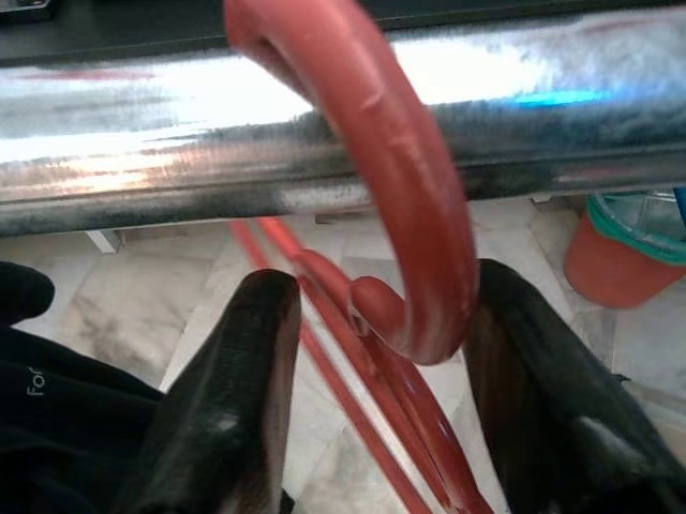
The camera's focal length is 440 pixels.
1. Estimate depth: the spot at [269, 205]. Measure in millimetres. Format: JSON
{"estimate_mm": 97}
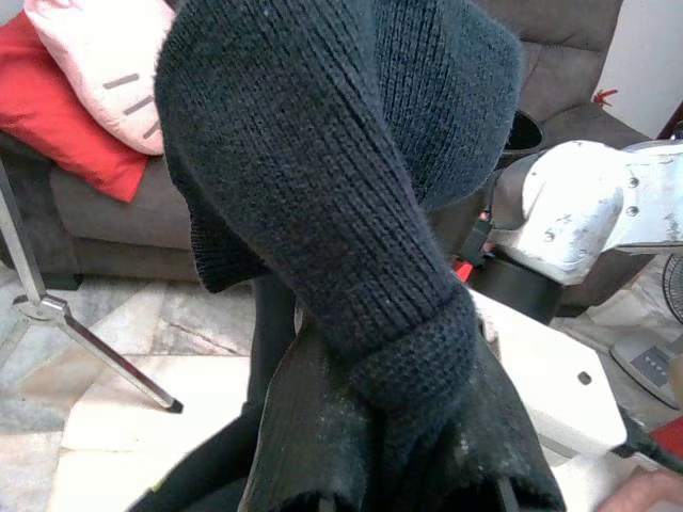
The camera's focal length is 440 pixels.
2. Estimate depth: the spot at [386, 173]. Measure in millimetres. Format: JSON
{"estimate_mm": 57}
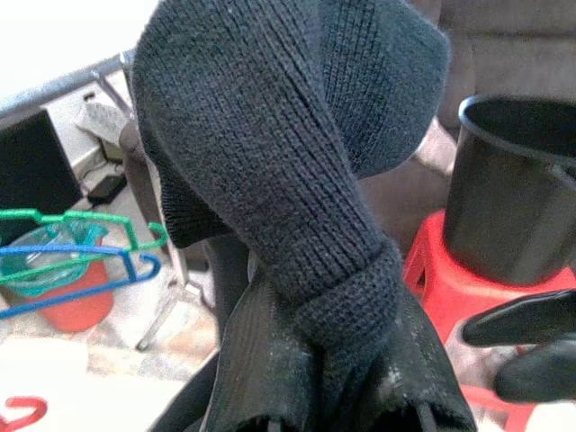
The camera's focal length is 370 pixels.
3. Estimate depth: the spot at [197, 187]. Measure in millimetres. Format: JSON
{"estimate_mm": 66}
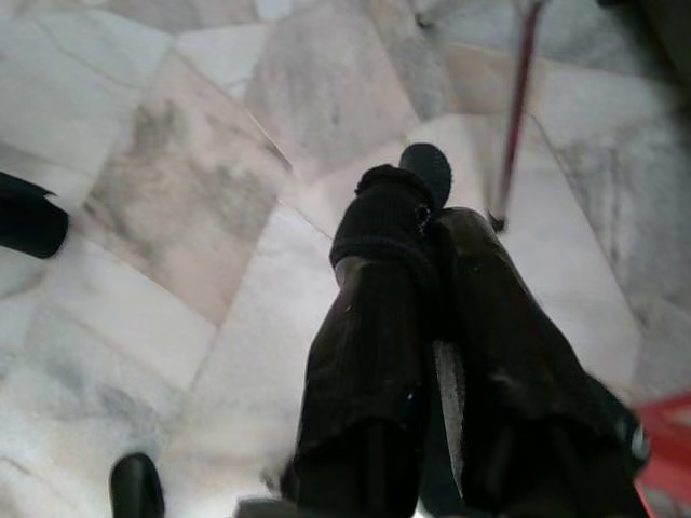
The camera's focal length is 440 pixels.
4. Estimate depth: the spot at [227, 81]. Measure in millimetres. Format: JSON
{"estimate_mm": 804}
